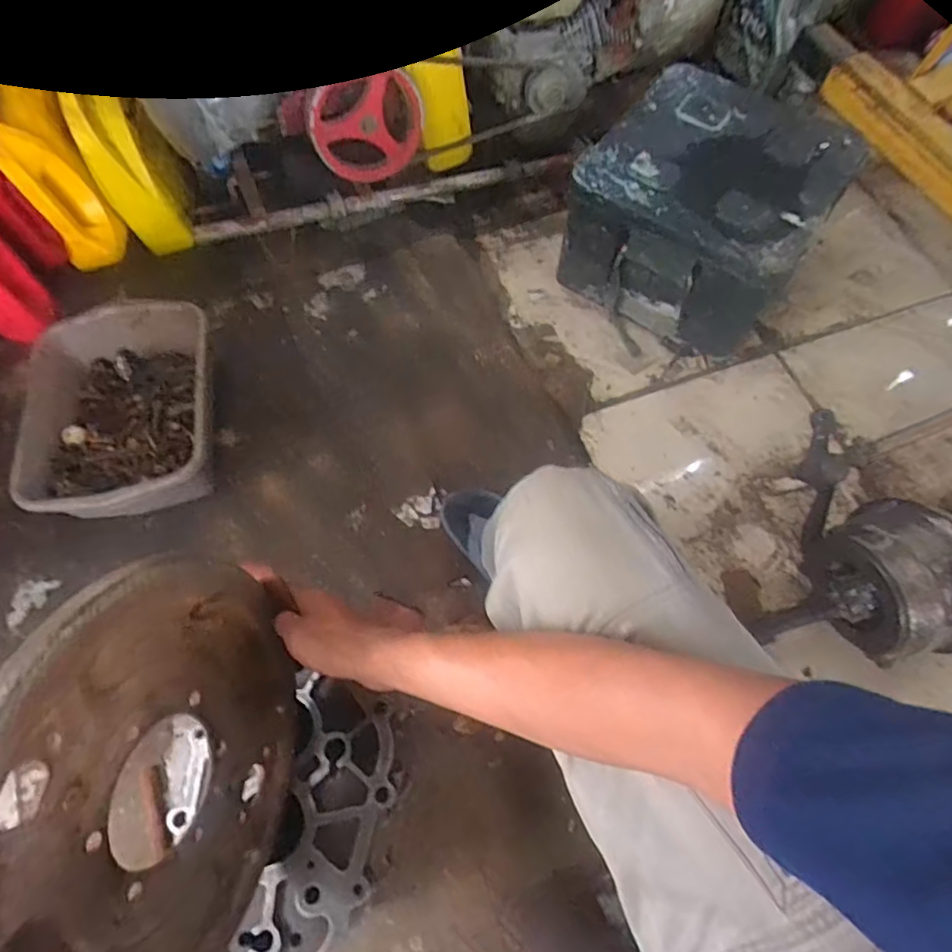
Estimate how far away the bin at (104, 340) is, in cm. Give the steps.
Edge pixels: (111, 303), (110, 518)
Actual span ≈ 33.9 cm
Span in pixels = √((111 - 110)² + (518 - 303)²) = 215 px
Focal length ≈ 590 px
Depth = focal length × actual span / span in pixels = 590 × 33.9 / 215 = 93.0 cm
